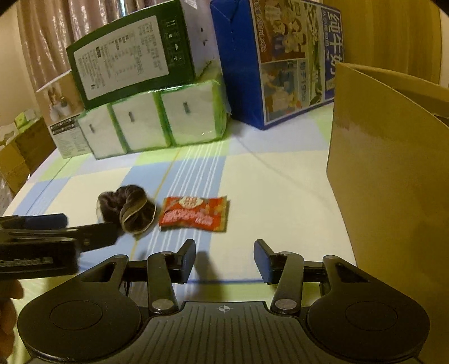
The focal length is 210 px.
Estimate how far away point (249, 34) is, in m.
0.23
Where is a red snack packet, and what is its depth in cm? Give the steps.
Pixel: (194, 214)
Endpoints: (162, 211), (227, 214)
Span in pixels = √((227 − 162)² + (214 − 211)²) = 65 px
Actual span ≈ 6.6 cm
Distance = focal length × actual span / span in pixels = 210 × 6.6 / 65 = 21.3 cm
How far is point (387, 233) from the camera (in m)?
0.10
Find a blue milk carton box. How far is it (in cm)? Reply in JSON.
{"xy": [278, 62], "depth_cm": 26.6}
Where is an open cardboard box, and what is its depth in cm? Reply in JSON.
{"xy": [390, 162], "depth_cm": 8.9}
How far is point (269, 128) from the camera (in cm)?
32.5
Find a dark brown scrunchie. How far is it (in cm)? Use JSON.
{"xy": [128, 209], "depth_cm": 18.7}
